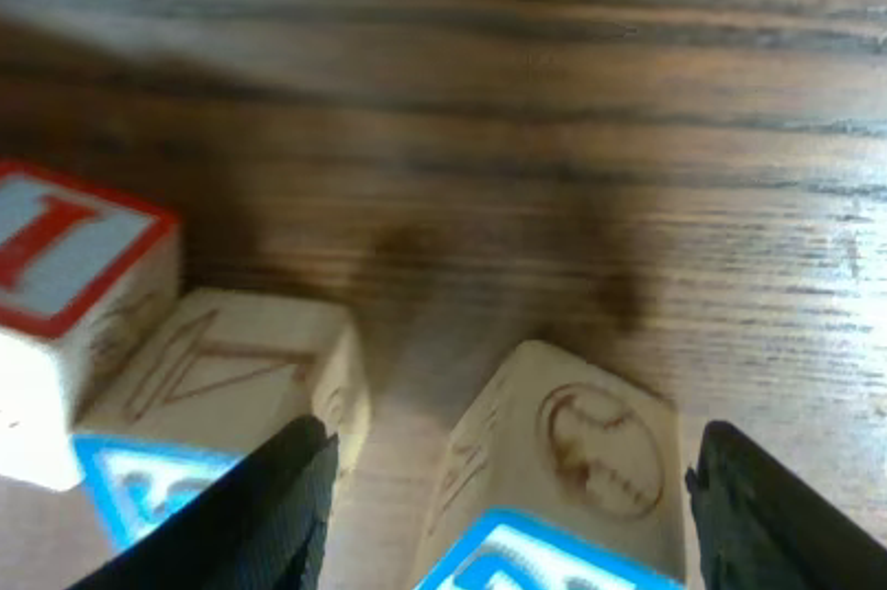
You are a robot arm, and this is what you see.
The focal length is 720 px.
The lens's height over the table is 84 mm.
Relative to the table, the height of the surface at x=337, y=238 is 0 mm.
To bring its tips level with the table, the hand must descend 21 mm.
